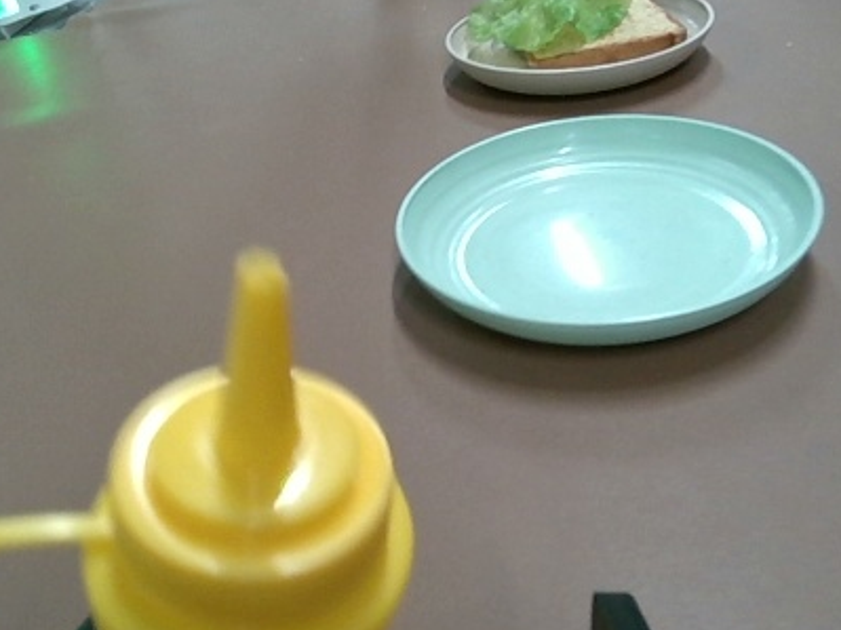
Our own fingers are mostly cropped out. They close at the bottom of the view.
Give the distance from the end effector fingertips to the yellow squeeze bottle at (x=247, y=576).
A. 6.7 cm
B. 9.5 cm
A
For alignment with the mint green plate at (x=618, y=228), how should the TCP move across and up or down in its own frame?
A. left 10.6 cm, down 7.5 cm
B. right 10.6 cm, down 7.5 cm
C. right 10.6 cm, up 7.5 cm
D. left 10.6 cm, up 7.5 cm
C
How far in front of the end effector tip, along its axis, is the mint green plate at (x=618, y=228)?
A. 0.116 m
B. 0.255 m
B
